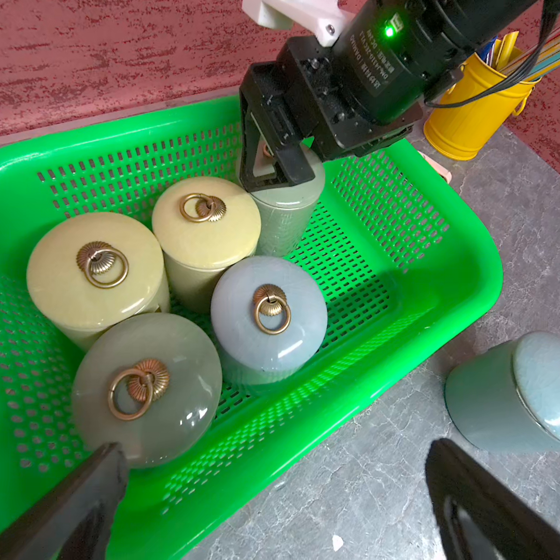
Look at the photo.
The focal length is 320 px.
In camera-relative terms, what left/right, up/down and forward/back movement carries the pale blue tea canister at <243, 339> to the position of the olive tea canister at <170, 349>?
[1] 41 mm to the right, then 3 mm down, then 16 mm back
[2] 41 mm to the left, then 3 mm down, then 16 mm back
[2]
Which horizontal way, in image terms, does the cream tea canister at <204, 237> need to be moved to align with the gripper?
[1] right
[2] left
[1]
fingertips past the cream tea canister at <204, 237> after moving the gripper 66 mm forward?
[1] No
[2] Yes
[1]
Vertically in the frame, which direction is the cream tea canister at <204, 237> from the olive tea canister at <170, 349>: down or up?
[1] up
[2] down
[1]
